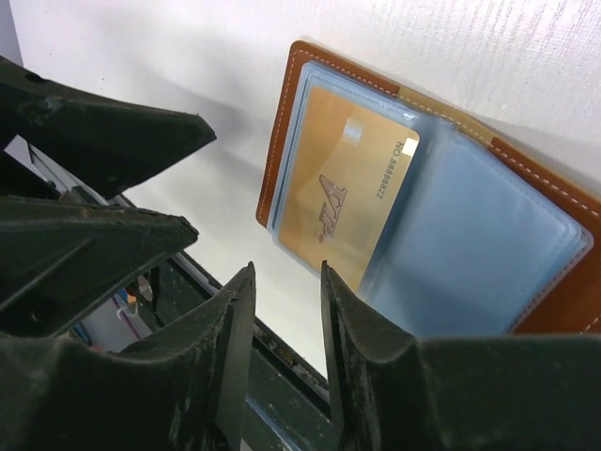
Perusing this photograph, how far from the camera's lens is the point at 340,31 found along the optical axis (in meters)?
0.15

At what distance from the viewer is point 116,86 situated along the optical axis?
309 millimetres

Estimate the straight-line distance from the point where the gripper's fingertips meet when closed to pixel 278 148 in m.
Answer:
0.07

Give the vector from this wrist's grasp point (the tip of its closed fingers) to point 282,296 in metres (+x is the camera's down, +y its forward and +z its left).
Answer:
(0.025, 0.091, 0.007)

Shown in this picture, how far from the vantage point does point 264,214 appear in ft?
0.71

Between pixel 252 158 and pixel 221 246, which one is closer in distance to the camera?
pixel 252 158

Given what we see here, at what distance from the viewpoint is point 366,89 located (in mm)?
142

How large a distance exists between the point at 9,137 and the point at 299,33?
0.473ft

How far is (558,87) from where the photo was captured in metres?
0.11

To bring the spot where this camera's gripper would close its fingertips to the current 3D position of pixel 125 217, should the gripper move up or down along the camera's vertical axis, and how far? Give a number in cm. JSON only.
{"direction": "up", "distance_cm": 2.3}

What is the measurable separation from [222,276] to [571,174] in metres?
0.23

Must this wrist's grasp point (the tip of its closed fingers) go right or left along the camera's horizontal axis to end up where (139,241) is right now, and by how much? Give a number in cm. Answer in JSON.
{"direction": "left", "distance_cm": 5.5}

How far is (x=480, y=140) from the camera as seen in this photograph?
4.85 inches

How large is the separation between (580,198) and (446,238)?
1.61 inches

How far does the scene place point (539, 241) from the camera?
100mm

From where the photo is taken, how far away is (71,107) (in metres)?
0.17

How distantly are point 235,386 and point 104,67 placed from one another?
0.32 m

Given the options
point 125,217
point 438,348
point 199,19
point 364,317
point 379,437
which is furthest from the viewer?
point 199,19

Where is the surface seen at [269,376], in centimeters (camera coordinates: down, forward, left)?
(11.6, 28.7, 2.7)

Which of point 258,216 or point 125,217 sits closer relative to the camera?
point 125,217

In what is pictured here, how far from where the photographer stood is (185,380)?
2.37 inches

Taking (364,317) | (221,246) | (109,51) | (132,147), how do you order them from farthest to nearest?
(109,51)
(221,246)
(132,147)
(364,317)

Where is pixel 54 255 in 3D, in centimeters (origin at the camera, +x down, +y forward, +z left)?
(1.0, 13.2, 9.0)

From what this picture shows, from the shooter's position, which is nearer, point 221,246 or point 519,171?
point 519,171

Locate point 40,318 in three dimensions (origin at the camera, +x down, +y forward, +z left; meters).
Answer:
(0.037, 0.147, 0.106)

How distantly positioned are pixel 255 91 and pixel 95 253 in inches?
4.57
